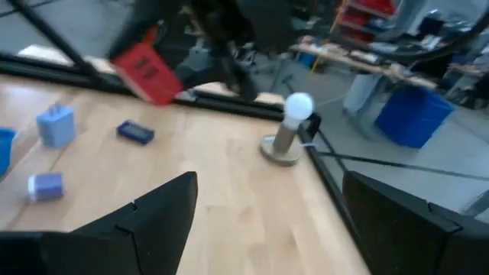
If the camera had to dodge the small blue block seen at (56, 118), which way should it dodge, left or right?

Right

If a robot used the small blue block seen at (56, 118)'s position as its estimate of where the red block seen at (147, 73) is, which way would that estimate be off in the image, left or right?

Left

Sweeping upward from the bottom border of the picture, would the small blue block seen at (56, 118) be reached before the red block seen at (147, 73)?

Yes

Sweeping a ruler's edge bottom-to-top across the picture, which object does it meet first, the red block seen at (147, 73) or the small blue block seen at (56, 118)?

The small blue block

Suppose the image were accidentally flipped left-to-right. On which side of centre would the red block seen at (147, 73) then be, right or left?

Right

